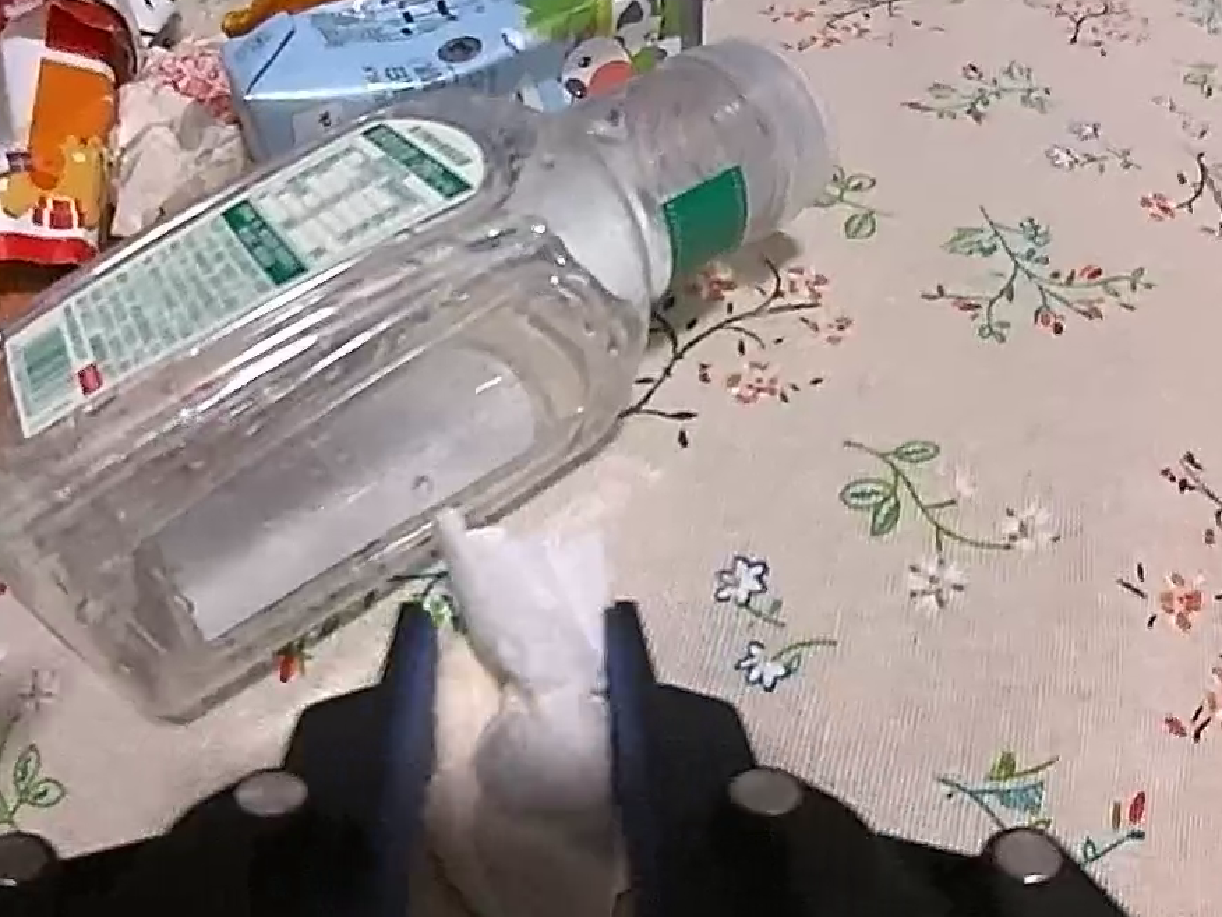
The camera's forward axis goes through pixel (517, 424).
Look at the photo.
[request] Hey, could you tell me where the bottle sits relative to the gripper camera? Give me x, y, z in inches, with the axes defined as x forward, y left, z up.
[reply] [4.1, 1.5, 0.0]
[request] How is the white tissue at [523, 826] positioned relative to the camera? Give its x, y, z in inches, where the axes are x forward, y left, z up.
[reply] [3.9, 0.0, -2.0]
